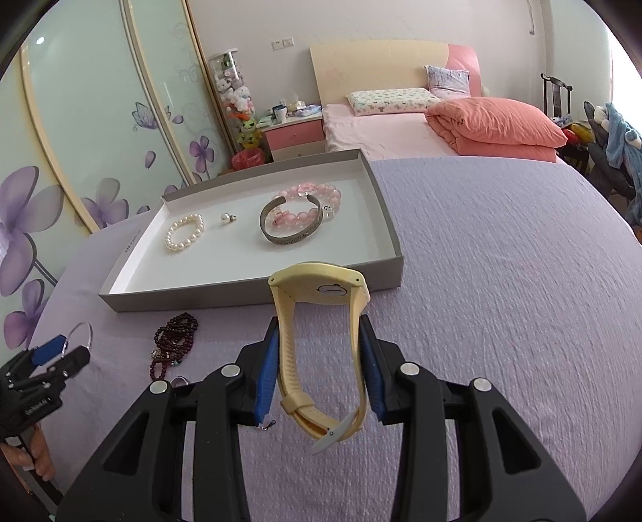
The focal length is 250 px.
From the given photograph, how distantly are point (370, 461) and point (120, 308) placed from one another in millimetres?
293

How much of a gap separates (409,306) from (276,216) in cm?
16.4

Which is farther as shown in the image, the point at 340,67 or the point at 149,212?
the point at 340,67

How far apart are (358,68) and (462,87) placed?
89.7cm

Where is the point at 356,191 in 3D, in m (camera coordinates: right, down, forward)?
(0.043, -0.083, 0.287)

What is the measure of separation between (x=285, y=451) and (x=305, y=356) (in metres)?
0.07

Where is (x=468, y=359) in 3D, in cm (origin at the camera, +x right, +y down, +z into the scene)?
(10.1, 6.7, 13.8)

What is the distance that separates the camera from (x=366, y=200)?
270 mm

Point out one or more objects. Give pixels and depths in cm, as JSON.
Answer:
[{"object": "cream-yellow watch", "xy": [321, 281], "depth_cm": 11.2}, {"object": "grey tray", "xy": [257, 295], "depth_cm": 19.0}]

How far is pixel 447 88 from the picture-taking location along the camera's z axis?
146.0cm

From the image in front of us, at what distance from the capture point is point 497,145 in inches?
32.76

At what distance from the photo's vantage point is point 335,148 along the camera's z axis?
3.869 ft

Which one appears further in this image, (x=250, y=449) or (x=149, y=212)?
(x=149, y=212)

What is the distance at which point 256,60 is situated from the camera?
4.941ft

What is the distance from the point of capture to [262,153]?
1825 millimetres

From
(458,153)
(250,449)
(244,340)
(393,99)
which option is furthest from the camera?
(393,99)

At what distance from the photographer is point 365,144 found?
1.13m

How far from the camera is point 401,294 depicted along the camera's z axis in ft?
0.61
